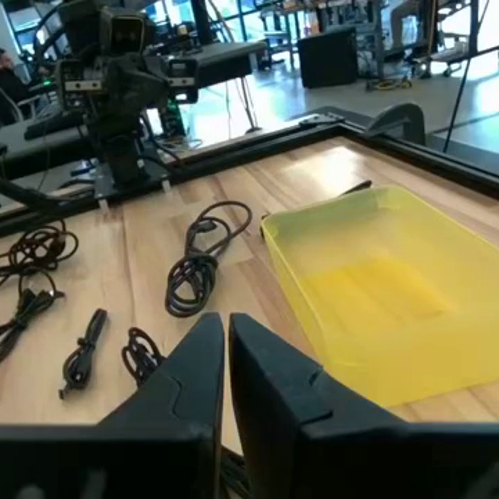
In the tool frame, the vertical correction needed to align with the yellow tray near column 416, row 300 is 11cm down.
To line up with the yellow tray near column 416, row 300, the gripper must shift right.
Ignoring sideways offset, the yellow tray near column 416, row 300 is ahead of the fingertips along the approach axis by 23cm.
